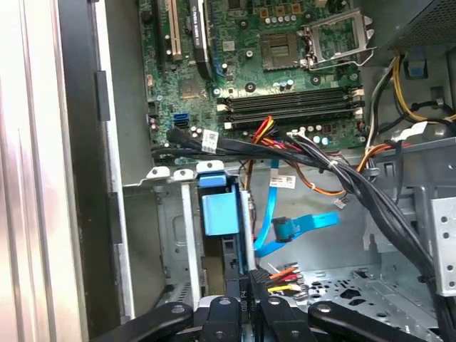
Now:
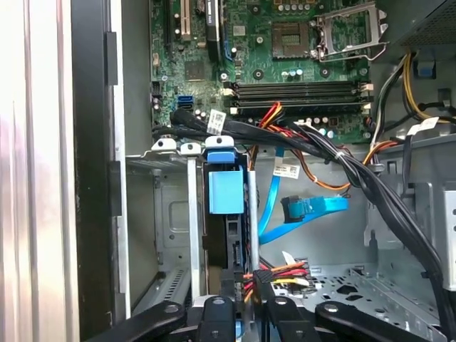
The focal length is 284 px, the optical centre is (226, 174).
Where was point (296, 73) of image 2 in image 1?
[287, 83]
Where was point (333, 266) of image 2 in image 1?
[337, 269]
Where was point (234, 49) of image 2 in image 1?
[224, 65]
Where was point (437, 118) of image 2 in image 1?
[425, 122]
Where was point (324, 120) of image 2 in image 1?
[318, 127]
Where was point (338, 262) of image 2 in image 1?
[342, 265]
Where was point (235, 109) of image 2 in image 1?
[229, 124]
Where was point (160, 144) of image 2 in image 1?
[155, 172]
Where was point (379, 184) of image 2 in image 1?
[372, 190]
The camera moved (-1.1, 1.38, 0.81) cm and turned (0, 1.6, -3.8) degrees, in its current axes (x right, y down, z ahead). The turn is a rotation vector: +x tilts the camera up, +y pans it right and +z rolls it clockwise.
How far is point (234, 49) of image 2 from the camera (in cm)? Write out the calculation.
Same point in image 1: (224, 65)
Lens distortion: small
Without the rotation = (224, 65) rotated by (0, -1.6, 3.8) degrees = (223, 65)
Shift in y = 65 − 49 = 16 px
Pixels from centre = 65 − 174 = -109 px
Depth = (focal length × move down − pixels from centre × move ahead) ÷ shift = (284 × 1.38 − (-109) × 0.81) ÷ 16 = (391.92 − (-88.29)) ÷ 16 = 480.21 ÷ 16 = 30.0 cm
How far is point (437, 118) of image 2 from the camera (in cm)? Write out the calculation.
Same point in image 1: (425, 122)
Lens distortion: small
Without the rotation = (425, 122) rotated by (0, -1.6, 3.8) degrees = (416, 136)
Shift in x = 416 − 437 = -21 px
Pixels from centre = 416 − 226 = 190 px
Depth = (focal length × move right − pixels from centre × move ahead) ÷ shift = (284 × (-1.1) − 190 × 0.81) ÷ (-21) = (-312.4 − 153.9) ÷ (-21) = -466.3 ÷ (-21) = 22.2 cm
